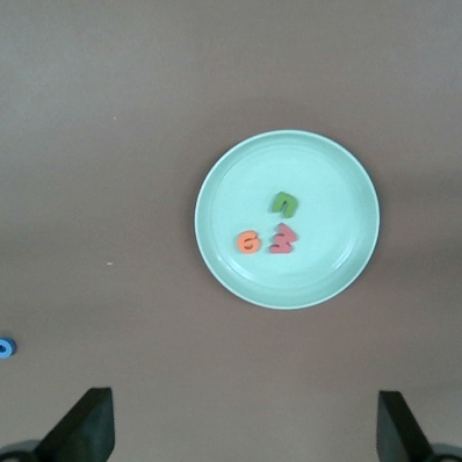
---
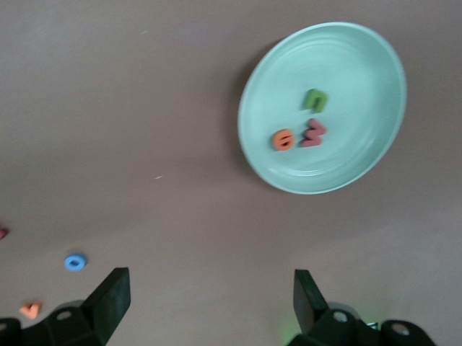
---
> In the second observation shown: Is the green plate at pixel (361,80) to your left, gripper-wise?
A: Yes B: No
B
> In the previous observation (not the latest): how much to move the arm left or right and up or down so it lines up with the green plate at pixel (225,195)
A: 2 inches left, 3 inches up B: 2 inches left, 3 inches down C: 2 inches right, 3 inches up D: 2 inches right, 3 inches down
A
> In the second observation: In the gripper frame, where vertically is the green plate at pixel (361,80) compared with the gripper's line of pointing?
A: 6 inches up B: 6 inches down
A
